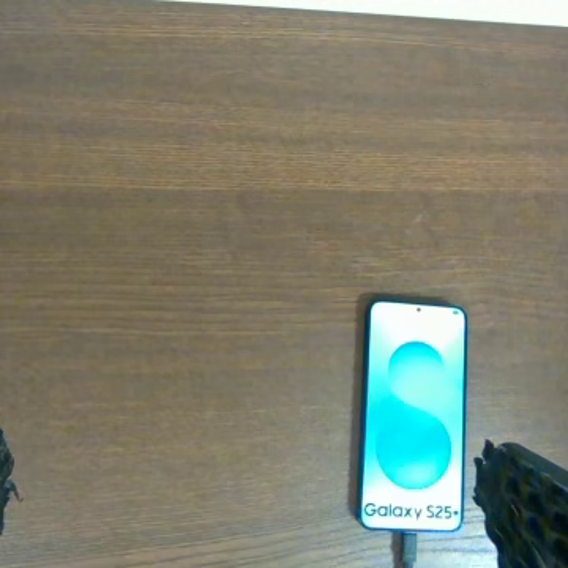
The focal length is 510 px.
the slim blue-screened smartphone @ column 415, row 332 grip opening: 7 centimeters
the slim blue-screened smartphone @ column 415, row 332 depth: 37 centimeters
